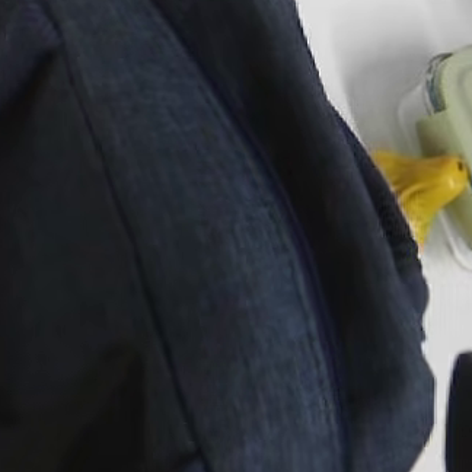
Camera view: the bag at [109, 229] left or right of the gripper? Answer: Left!
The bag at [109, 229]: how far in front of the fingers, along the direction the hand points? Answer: Something like 6.1 cm.
